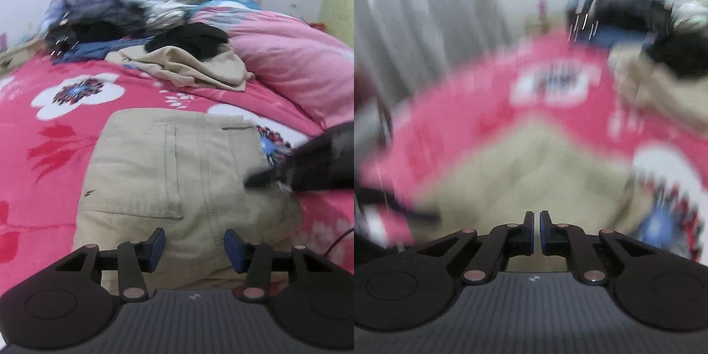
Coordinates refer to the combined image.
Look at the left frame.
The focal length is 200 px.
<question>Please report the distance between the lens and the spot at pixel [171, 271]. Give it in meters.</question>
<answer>It's about 0.136 meters away.</answer>
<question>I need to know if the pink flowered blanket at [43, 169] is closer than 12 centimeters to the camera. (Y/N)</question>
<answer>N</answer>
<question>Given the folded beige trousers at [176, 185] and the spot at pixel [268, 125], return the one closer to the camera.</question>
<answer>Closer: the folded beige trousers at [176, 185]</answer>
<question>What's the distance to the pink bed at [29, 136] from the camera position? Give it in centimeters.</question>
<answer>About 28.1 centimeters from the camera.</answer>
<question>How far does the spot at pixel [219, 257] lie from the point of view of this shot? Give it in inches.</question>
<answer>It's roughly 5.6 inches from the lens.</answer>
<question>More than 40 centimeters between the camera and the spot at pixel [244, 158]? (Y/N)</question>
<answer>N</answer>
